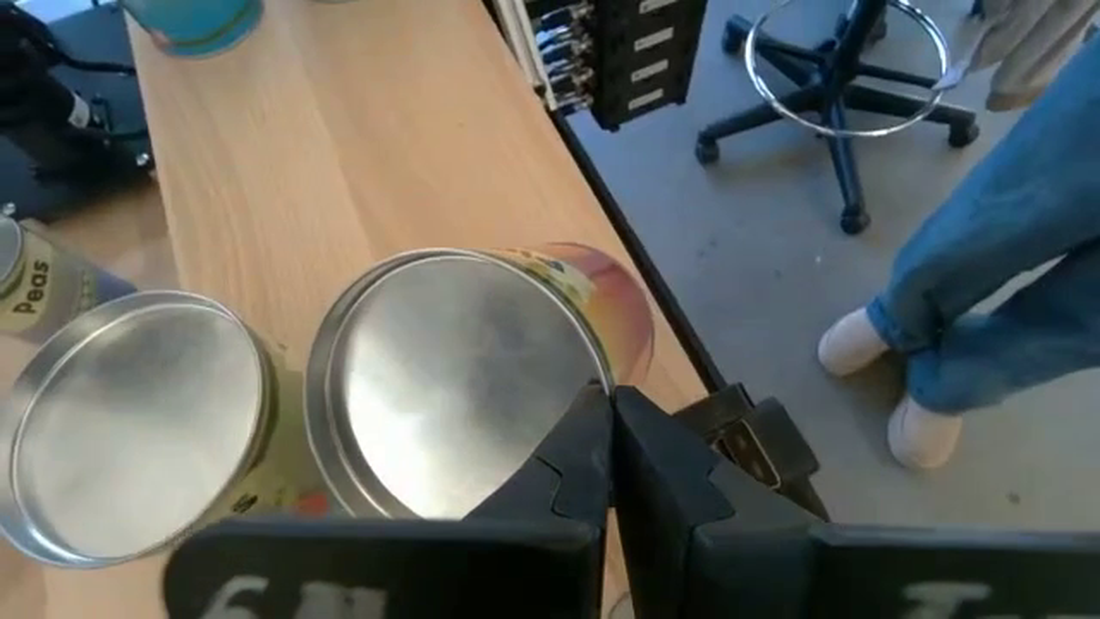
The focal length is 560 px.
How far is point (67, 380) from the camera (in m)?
0.146
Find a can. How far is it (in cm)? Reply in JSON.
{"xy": [55, 284], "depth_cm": 35.8}
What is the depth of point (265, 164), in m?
0.286
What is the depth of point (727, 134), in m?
1.425
